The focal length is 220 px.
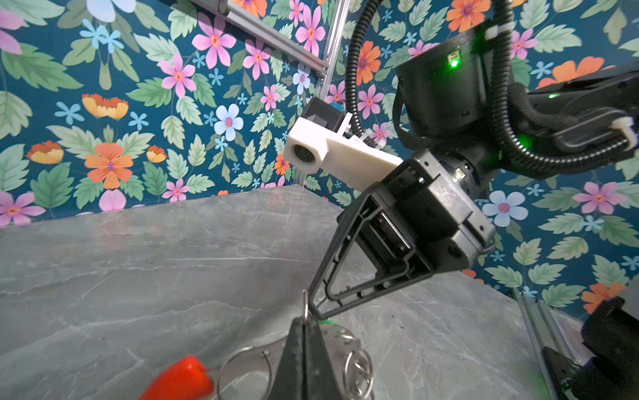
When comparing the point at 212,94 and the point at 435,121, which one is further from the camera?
the point at 212,94

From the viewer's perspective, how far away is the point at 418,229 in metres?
0.148

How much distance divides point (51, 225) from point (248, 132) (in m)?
0.440

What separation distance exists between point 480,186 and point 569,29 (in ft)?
1.998

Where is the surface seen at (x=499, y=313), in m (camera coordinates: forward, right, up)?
(0.470, 0.407, -0.217)

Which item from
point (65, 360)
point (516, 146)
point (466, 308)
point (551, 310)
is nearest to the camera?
point (516, 146)

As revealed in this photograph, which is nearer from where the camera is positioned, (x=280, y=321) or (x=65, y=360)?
(x=65, y=360)

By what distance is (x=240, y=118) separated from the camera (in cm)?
61.4

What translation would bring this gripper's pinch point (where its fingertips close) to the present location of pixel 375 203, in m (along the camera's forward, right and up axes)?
(0.056, 0.047, 0.050)

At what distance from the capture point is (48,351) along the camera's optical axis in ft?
0.697

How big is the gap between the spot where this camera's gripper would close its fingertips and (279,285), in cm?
29.2

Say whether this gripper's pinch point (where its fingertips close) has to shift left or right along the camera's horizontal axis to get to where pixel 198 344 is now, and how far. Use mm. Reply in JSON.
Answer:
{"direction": "left", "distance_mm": 123}

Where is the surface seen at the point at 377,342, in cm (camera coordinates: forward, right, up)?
(32.2, 10.3, -18.9)

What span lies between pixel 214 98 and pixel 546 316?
2.951 ft

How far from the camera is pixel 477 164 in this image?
0.173 metres

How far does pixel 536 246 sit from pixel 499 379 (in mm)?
394

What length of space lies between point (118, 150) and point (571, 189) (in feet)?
3.179

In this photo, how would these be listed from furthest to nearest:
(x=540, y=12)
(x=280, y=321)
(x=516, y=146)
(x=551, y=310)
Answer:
(x=551, y=310) → (x=540, y=12) → (x=280, y=321) → (x=516, y=146)

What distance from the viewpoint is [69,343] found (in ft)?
0.730

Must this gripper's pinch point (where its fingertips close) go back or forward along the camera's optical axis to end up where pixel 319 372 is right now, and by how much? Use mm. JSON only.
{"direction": "back", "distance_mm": 29}

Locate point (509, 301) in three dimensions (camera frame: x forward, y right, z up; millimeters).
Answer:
(524, 478, -216)

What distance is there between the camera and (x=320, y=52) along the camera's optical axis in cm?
75.1

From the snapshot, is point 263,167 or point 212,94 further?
point 263,167

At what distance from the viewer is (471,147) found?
17.9 centimetres

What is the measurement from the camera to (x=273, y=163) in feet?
2.566

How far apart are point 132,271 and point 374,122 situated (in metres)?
0.714

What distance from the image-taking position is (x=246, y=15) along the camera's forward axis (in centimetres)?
48.8
